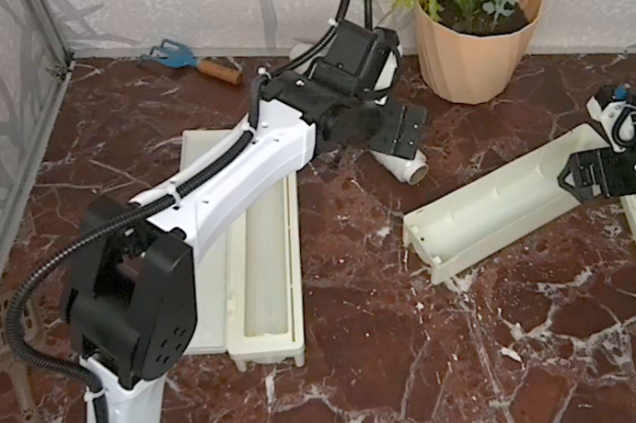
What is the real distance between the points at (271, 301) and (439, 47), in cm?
45.6
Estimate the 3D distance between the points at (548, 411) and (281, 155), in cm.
50.9
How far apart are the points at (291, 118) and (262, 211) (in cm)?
35.2
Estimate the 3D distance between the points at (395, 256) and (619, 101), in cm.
37.5
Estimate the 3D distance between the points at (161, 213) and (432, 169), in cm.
60.3
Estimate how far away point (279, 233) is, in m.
0.920
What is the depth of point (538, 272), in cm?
96.3
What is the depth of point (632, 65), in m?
1.222
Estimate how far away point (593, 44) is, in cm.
126.8
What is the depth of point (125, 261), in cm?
56.4
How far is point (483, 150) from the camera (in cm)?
110.1
